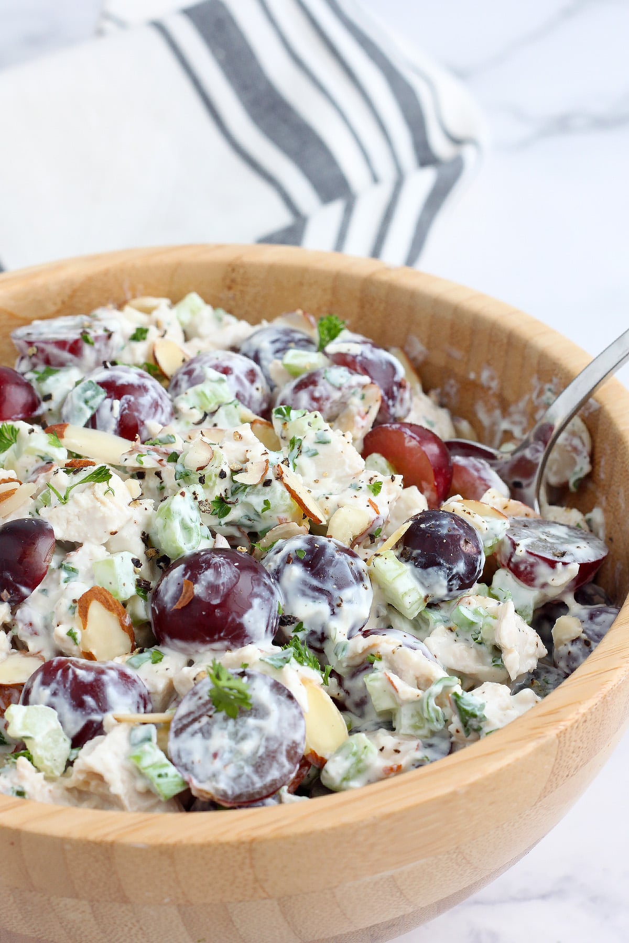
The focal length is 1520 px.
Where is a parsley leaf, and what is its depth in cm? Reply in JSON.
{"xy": [88, 480], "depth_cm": 29.3}
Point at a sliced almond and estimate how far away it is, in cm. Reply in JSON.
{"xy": [322, 725], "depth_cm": 26.4}
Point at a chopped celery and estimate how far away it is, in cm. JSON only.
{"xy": [154, 763], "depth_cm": 25.1}
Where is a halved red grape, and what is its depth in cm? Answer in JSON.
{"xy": [238, 742], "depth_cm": 25.0}
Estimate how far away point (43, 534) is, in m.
0.283
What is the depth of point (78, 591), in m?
0.281
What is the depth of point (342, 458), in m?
0.310
